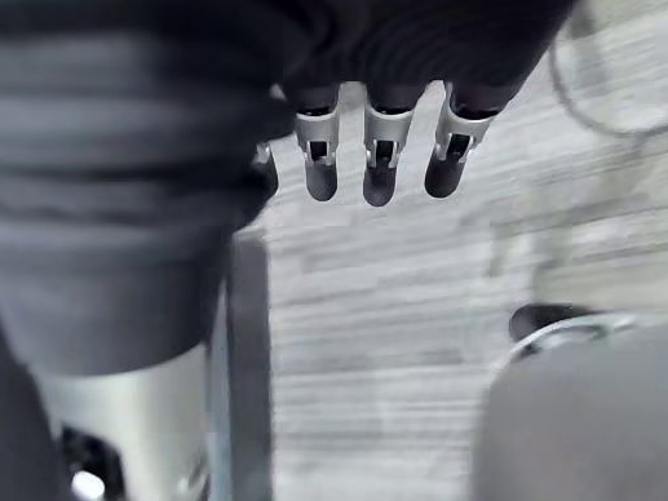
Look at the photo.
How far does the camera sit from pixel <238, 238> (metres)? 0.709
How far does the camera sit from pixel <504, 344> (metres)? 0.565
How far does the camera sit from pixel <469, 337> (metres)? 0.581
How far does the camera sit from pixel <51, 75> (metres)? 0.049
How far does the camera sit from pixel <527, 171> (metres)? 0.587
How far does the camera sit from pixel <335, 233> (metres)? 0.656
